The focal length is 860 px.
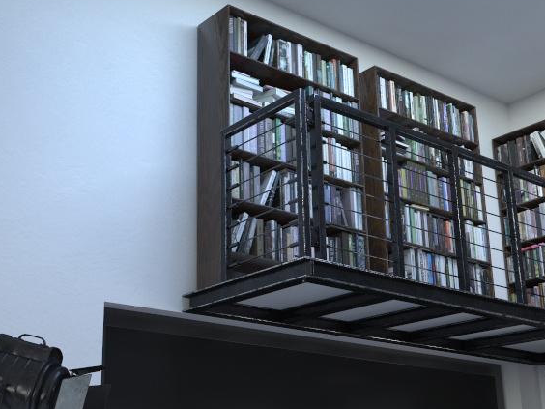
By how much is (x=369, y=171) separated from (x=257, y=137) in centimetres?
97

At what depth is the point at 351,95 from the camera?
5.39m

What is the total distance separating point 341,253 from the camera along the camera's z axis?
4.97 metres

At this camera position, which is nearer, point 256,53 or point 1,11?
point 1,11

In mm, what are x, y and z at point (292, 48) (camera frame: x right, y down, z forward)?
(116, -931, 5178)

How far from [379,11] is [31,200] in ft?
9.08

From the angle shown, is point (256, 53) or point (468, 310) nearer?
point (468, 310)

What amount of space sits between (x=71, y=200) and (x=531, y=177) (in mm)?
2742

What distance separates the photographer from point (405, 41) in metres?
6.05

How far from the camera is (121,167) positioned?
4.42 meters

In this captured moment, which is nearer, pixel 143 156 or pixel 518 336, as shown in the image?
pixel 143 156

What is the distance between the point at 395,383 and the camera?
18.1ft

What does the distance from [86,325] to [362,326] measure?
1.75 meters

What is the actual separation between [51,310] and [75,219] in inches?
18.9

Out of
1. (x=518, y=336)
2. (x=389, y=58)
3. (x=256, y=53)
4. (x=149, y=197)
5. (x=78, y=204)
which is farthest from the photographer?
(x=389, y=58)

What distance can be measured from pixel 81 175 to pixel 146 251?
20.3 inches

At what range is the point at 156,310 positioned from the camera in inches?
172

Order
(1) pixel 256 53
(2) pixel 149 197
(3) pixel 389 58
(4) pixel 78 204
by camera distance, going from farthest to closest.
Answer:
(3) pixel 389 58 > (1) pixel 256 53 > (2) pixel 149 197 > (4) pixel 78 204

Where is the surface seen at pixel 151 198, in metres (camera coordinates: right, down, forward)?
(-0.64, -0.03, 4.49)

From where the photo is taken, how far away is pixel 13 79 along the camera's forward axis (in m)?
4.13

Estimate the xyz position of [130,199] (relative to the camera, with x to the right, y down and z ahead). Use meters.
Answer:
(-0.73, -0.03, 4.40)

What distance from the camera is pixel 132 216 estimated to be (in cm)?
439

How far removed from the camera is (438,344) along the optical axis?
18.5 feet
